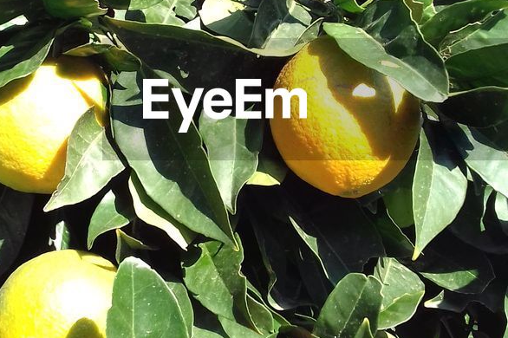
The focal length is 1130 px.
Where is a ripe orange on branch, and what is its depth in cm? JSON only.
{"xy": [344, 122], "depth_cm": 56.1}
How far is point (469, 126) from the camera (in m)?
0.590
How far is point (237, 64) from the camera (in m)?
0.597
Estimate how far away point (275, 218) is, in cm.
63.9
